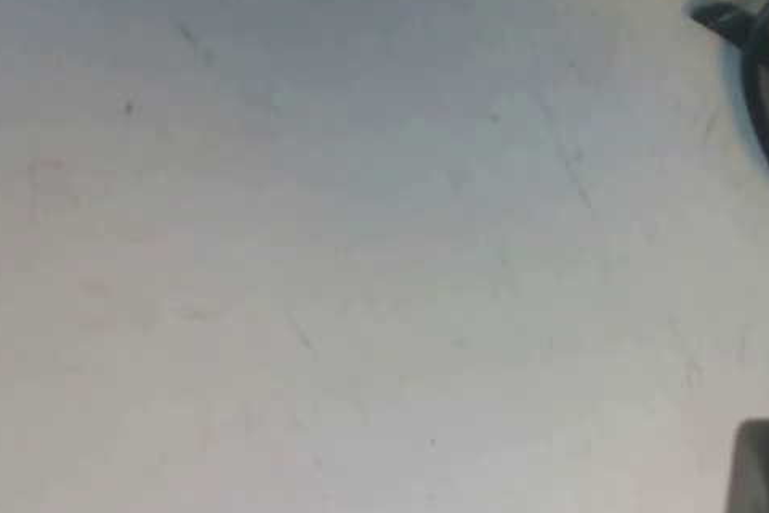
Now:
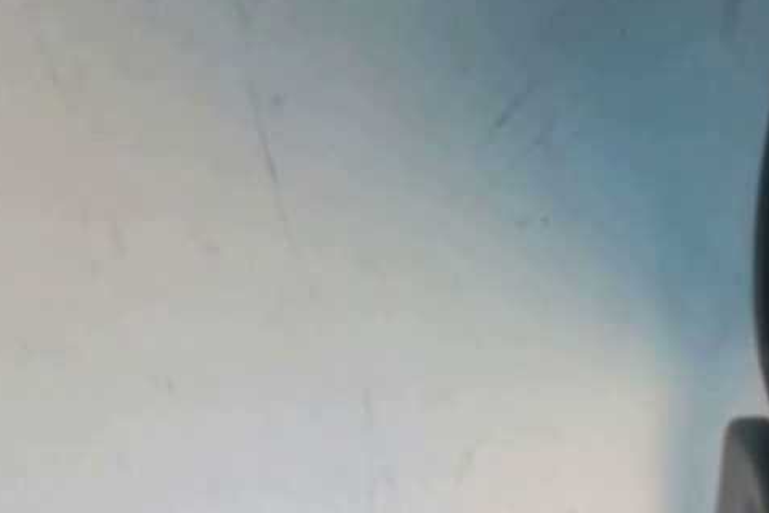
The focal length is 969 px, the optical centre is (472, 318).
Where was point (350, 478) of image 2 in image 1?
[683, 379]
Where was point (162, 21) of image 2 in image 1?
[507, 145]
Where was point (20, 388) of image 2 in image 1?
[474, 385]
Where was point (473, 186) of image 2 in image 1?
[704, 178]
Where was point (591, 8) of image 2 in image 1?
[741, 59]
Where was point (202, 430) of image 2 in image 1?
[586, 377]
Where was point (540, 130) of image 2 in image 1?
[733, 134]
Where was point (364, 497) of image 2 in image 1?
[695, 389]
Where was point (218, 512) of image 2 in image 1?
[609, 426]
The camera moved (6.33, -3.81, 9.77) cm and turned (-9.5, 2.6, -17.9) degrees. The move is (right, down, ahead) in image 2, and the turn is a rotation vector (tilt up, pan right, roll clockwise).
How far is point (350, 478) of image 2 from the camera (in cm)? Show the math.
Match in image 1: (683, 379)
Lens distortion: small
With the camera's turn undone = (683, 379) rotated by (9.5, -2.6, 17.9) degrees = (634, 275)
Shift in x = 634 − 350 = 284 px
Pixels from centre = 634 − 472 = 162 px
Depth = (focal length × move right − pixels from centre × move ahead) / shift = (969 × 6.33 − 162 × 9.77) / 284 = (6133.77 − 1582.74) / 284 = 4551.03 / 284 = 16.0 cm
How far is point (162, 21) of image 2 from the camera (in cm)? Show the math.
Match in image 1: (507, 145)
Lens distortion: small
With the camera's turn undone = (507, 145) rotated by (9.5, -2.6, 17.9) degrees = (543, -11)
Shift in x = 543 − 162 = 381 px
Pixels from centre = 543 − 472 = 71 px
Depth = (focal length × move right − pixels from centre × move ahead) / shift = (969 × 6.33 − 71 × 9.77) / 381 = (6133.77 − 693.67) / 381 = 5440.1 / 381 = 14.3 cm
